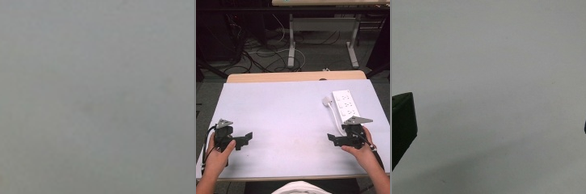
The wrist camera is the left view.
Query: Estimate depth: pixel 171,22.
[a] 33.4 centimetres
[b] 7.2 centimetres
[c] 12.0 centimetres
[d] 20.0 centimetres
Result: d
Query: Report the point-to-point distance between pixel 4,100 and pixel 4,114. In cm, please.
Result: 0.8 centimetres
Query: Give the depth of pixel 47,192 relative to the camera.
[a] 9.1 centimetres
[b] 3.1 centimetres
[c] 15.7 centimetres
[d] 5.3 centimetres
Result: c
